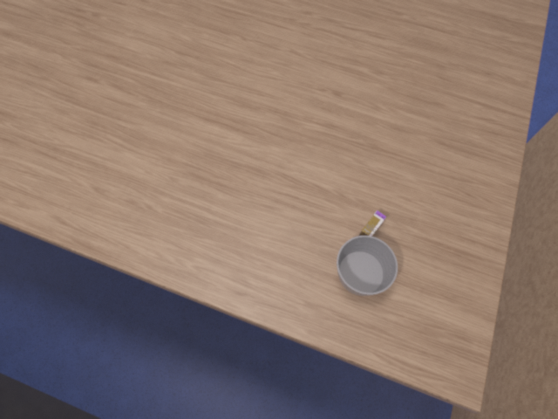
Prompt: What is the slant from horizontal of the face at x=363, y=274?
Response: 0 deg

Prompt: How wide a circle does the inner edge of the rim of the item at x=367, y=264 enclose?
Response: 3.9 inches

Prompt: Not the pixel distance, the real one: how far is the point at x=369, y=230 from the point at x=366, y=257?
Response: 2.0 inches

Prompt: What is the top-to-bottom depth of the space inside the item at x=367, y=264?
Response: 2.1 inches

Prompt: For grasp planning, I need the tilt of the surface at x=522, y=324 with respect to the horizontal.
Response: 90 deg

